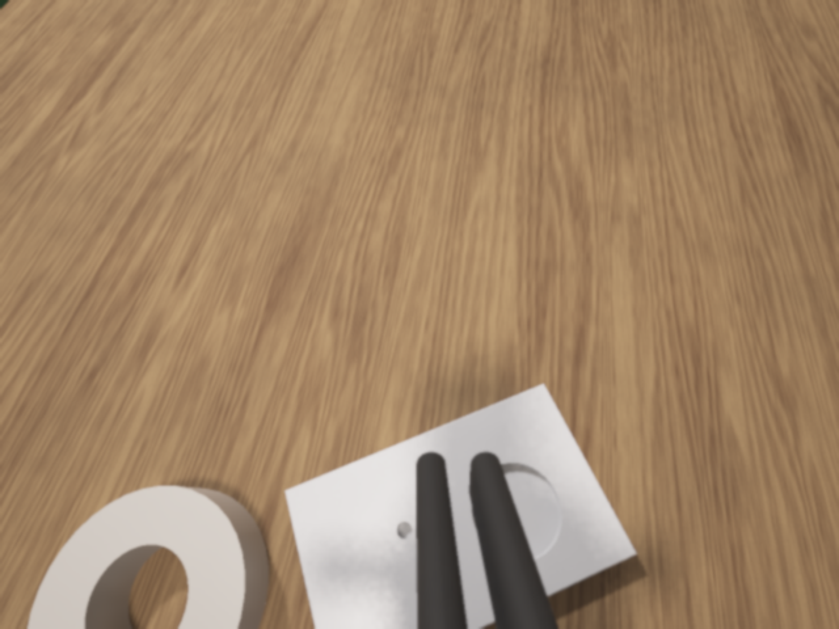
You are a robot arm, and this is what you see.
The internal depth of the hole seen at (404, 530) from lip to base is 0.5 centimeters.
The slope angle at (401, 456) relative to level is 0°.
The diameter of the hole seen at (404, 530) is 0.5 centimeters.
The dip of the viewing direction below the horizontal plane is 64°.
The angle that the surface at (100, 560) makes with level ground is 0°.
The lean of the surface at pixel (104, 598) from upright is 0°.
